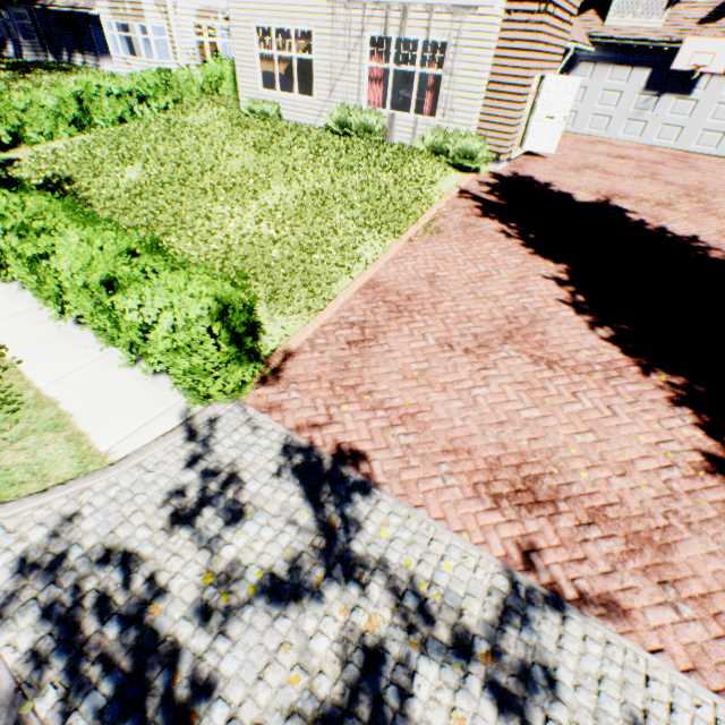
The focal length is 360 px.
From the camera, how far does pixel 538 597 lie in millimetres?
3668

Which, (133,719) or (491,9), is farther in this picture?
(491,9)

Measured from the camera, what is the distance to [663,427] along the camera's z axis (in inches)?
201

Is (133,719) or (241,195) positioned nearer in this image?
(133,719)

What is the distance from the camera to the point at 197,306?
13.4 ft

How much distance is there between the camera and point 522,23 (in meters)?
9.87

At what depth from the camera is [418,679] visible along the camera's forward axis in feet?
10.1

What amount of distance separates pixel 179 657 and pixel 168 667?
0.32ft

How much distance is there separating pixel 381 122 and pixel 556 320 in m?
9.60

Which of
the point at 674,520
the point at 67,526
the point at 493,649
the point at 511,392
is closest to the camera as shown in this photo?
the point at 493,649

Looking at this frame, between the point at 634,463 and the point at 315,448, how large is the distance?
4173 millimetres

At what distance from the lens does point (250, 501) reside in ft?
13.6

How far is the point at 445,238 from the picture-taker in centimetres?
870

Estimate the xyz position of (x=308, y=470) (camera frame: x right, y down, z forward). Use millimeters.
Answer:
(-676, 1358, 4551)

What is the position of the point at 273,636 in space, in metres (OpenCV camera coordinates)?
(-0.79, 2.44, 3.23)

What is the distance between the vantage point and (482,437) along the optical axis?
16.3ft

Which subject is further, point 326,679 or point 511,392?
point 511,392

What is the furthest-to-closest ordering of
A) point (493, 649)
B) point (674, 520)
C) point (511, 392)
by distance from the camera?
1. point (511, 392)
2. point (674, 520)
3. point (493, 649)

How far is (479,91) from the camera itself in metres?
10.8

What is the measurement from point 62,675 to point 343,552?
8.14ft

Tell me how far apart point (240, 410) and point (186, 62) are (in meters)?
24.9

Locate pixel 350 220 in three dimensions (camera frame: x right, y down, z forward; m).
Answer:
(-0.31, -3.65, 9.30)

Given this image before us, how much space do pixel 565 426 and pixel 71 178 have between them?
14.5 m
